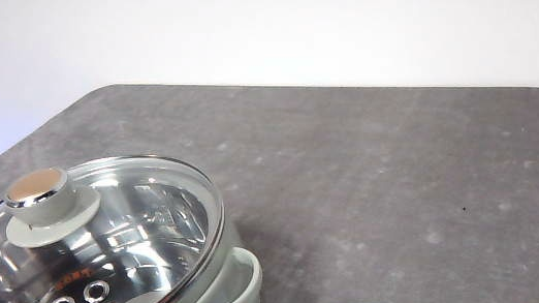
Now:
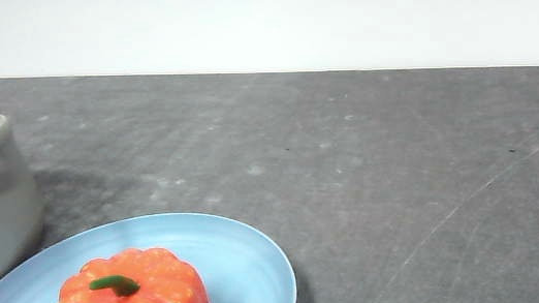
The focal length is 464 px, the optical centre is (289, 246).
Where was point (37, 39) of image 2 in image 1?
[205, 52]
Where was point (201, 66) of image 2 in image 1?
[361, 78]
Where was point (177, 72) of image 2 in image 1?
[335, 84]
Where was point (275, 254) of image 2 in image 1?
out of view
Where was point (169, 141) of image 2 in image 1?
[343, 187]
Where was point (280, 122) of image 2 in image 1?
[452, 167]
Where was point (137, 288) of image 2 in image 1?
out of view
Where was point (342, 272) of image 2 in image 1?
out of view
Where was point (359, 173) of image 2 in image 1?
out of view
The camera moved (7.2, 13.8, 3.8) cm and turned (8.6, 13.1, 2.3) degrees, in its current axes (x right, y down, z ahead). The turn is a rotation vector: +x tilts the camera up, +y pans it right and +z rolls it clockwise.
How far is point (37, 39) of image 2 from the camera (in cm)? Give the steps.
Same point in image 1: (205, 52)
Lens distortion: small
With the camera's turn undone = (205, 52) rotated by (-8.6, -13.1, -2.3) degrees = (89, 125)
Shift in y = 125 − 39 = 86 px
Pixels from centre = 125 − 246 = -121 px
Depth = (focal length × move down − pixels from centre × move ahead) ÷ shift = (464 × 13.8 − (-121) × 3.8) ÷ 86 = (6403.2 − (-459.8)) ÷ 86 = 6863 ÷ 86 = 79.8 cm
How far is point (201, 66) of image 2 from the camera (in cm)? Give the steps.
Same point in image 1: (361, 78)
Lens distortion: small
With the camera's turn undone = (361, 78) rotated by (-8.6, -13.1, -2.3) degrees = (248, 154)
Shift in y = 154 − 66 = 88 px
Pixels from centre = 154 − 246 = -92 px
Depth = (focal length × move down − pixels from centre × move ahead) ÷ shift = (464 × 13.8 − (-92) × 3.8) ÷ 88 = (6403.2 − (-349.6)) ÷ 88 = 6752.8 ÷ 88 = 76.7 cm
